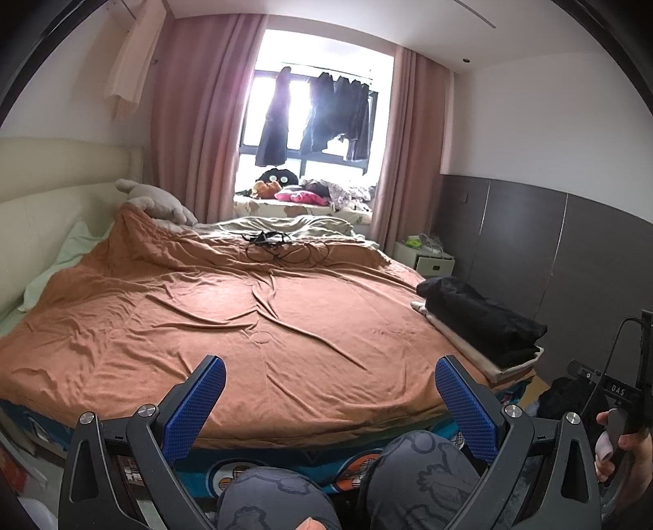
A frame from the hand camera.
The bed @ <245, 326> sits 61.1 centimeters from the camera.
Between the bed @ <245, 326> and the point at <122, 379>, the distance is 34.0 centimeters.
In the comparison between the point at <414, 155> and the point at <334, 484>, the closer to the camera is the point at <334, 484>.
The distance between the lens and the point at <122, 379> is 34.7 centimeters.
